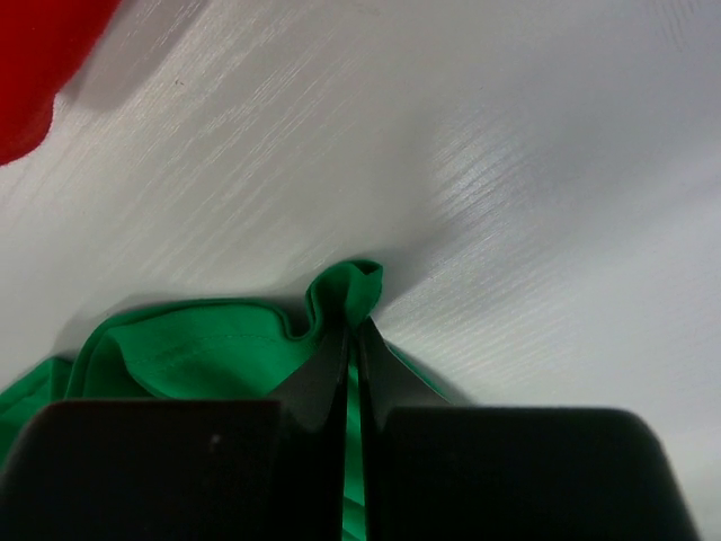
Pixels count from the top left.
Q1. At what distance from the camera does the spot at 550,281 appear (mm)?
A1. 134 millimetres.

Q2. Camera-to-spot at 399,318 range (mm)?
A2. 147 millimetres.

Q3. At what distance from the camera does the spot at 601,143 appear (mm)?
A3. 108 millimetres.

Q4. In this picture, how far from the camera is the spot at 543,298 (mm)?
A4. 138 millimetres.

